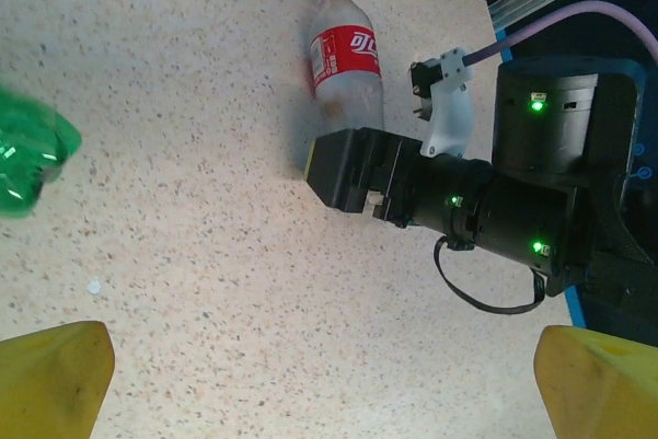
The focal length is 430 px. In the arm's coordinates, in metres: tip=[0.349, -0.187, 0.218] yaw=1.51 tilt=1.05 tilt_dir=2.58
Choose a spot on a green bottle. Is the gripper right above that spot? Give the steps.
Green bottle: pixel (21, 142)
Spot straight below the gripper: (90, 356)
Gap right in the picture ≈ -0.061 m
Gap up in the picture ≈ 0.091 m
Picture right, in the arm's axes = (cos(yaw), sin(yaw)) = (cos(1.51), sin(1.51)) = (0.061, 0.998)
Picture up, in the arm's axes = (-sin(yaw), cos(yaw)) = (-0.998, 0.061)
Move = gap right · picture right + gap up · picture up = -0.061 · (0.061, 0.998) + 0.091 · (-0.998, 0.061) = (-0.095, -0.055) m
New position = tip + move = (0.349, -0.187) + (-0.095, -0.055) = (0.254, -0.242) m
Distance to move = √((-0.095)² + (-0.055)²) = 0.110 m
Lined up (within 0.02 m)? 0.110 ≥ 0.02, so no
